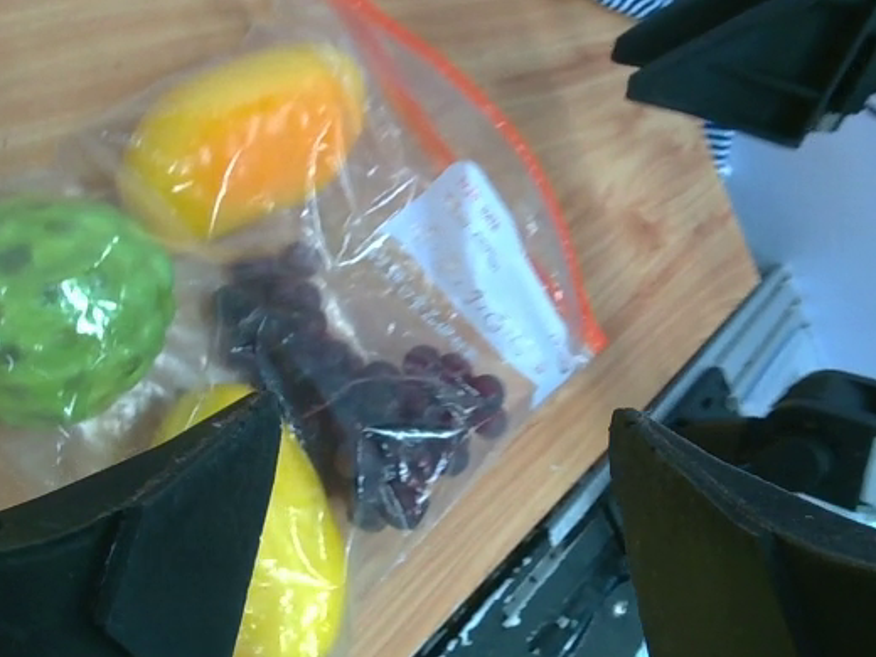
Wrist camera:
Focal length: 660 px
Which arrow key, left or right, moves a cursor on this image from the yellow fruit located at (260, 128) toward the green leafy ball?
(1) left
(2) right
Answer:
1
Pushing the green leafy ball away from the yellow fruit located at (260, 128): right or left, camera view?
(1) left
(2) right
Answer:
1
